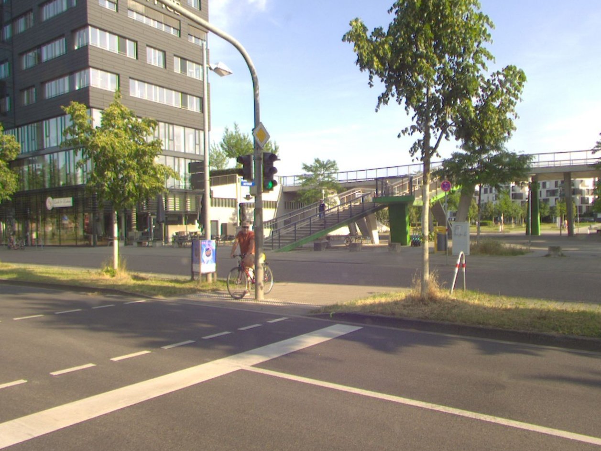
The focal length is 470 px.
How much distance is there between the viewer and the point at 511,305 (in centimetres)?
909

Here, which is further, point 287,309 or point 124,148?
point 124,148

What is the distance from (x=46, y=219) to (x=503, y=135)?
4449 centimetres

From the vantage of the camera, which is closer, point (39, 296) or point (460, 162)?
point (39, 296)

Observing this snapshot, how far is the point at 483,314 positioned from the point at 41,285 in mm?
11929

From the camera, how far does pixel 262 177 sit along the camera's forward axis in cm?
1027

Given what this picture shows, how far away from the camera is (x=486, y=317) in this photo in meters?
7.26

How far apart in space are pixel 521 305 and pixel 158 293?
26.4ft

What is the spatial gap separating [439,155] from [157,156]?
876 centimetres

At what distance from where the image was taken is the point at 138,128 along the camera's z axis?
15.0 meters

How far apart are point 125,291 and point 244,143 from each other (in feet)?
163

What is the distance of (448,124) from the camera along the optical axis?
855 centimetres

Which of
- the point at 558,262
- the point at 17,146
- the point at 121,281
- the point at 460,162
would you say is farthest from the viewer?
the point at 460,162

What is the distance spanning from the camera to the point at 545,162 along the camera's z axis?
40.7 m

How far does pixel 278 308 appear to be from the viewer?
9350mm

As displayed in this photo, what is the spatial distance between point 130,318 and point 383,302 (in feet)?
15.7

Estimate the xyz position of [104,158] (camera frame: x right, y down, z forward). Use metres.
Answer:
(-5.72, -1.88, 14.18)

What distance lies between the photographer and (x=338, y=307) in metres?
9.05

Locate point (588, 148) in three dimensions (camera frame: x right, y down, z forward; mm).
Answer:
(21299, -5441, 33485)

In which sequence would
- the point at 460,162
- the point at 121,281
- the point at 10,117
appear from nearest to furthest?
the point at 121,281
the point at 460,162
the point at 10,117

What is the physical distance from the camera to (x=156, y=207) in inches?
1714

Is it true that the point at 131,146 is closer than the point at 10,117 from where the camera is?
Yes

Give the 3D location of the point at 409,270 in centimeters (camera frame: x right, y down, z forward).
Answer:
(397, 160, 1686)
